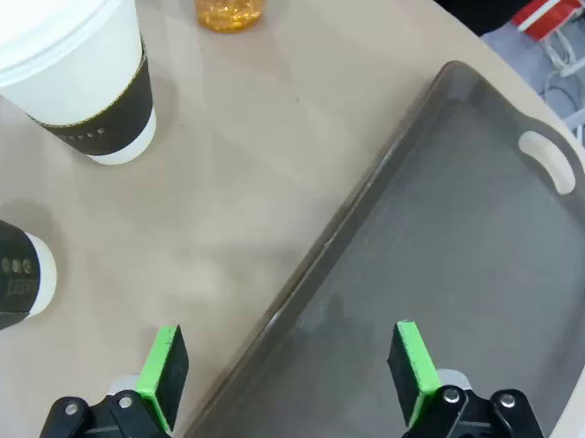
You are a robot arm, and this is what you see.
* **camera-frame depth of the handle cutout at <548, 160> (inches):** 12.0
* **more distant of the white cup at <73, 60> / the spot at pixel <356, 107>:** spot at pixel <356, 107>
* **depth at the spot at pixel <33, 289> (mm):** 183
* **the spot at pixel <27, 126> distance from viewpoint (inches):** 9.1
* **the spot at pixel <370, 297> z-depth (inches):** 10.0
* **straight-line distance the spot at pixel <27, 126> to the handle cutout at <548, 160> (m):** 0.476
